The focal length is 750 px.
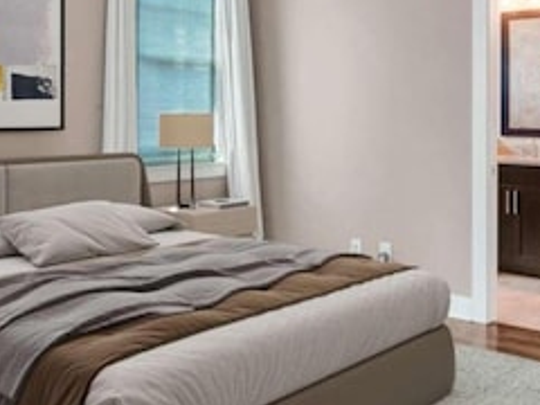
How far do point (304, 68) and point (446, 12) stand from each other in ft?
4.02

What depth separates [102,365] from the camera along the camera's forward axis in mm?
2211

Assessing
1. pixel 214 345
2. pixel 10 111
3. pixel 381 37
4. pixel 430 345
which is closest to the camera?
pixel 214 345

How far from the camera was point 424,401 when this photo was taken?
340cm

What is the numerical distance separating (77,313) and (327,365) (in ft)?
3.03

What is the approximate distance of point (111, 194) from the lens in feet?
15.5

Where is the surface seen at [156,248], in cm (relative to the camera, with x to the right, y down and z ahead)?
(-60, 24, 394)

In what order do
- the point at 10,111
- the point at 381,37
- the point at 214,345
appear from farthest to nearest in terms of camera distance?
the point at 381,37
the point at 10,111
the point at 214,345

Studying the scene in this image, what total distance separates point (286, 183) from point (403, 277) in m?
2.61

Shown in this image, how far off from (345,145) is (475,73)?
1139 millimetres

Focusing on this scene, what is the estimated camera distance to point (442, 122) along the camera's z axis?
5.01 meters

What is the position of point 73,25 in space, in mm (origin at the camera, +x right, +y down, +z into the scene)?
(-1261, -1132, 4626)

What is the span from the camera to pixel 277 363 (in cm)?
257

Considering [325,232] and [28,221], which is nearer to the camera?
[28,221]

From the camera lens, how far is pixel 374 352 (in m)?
3.09

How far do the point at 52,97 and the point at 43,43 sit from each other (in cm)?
34

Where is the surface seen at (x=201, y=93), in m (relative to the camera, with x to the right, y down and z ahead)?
(-0.53, -0.85, 5.67)

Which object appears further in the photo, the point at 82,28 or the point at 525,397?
the point at 82,28

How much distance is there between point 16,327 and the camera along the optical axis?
8.23 ft

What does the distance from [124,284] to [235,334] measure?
2.11 feet

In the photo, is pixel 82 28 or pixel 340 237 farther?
pixel 340 237

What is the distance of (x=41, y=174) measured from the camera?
434cm

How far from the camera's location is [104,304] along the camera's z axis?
8.80 ft
